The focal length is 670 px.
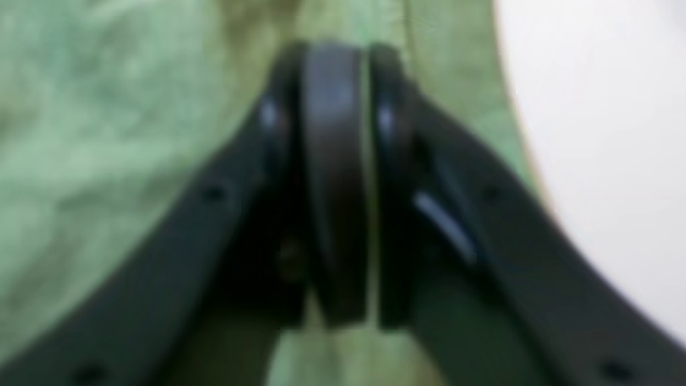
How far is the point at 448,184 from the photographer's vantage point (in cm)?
8.5

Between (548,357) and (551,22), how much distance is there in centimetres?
11.4

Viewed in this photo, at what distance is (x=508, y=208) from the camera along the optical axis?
80 mm

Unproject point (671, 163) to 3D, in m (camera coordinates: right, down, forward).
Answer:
(0.076, -0.007, 0.152)

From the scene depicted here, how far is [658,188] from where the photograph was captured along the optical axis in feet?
0.496

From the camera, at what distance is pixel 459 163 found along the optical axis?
8.8cm

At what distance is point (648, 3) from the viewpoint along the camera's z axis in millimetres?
157

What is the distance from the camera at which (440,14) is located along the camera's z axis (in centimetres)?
14.9

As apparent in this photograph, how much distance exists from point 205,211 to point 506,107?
0.299 feet

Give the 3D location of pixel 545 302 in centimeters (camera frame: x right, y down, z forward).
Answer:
(2.0, 1.1, 6.6)

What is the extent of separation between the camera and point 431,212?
0.088 metres

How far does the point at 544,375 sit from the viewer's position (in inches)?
2.43

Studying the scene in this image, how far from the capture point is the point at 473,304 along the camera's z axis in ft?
0.257

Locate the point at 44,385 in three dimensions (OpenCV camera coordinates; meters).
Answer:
(-0.025, 0.016, 0.058)
